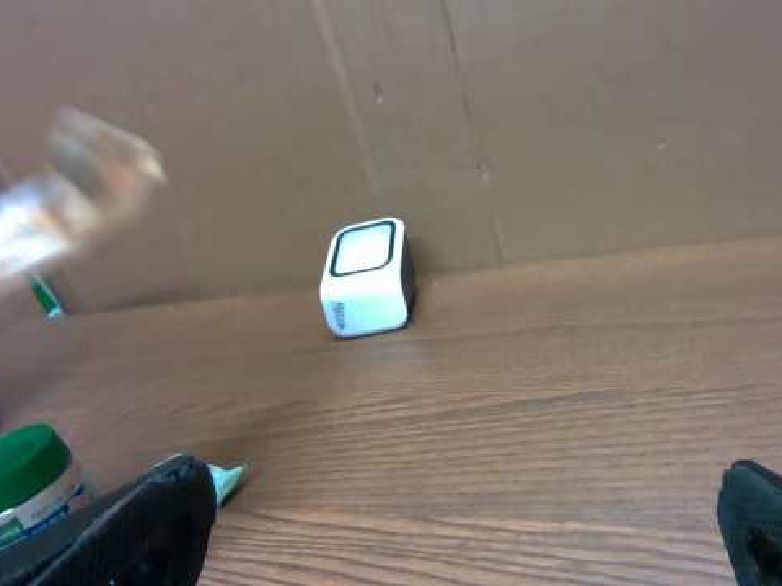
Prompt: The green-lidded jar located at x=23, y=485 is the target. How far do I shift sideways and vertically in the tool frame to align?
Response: left by 28.2 cm; down by 17.8 cm

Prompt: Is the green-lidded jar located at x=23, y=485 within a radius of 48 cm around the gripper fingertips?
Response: yes

